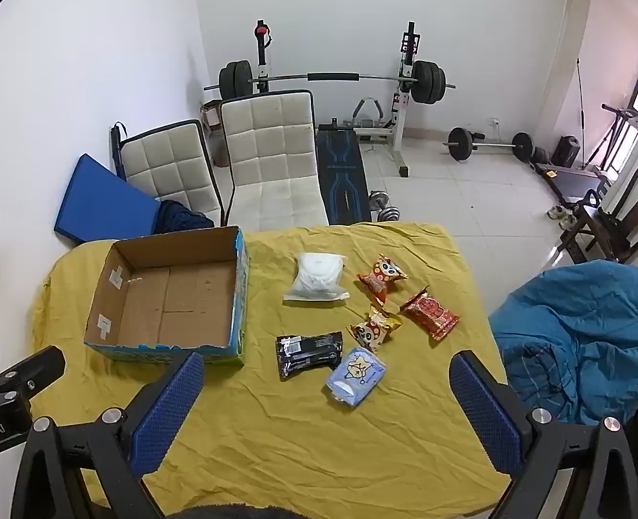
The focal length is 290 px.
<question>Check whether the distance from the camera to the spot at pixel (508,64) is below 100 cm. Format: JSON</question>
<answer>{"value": false}</answer>
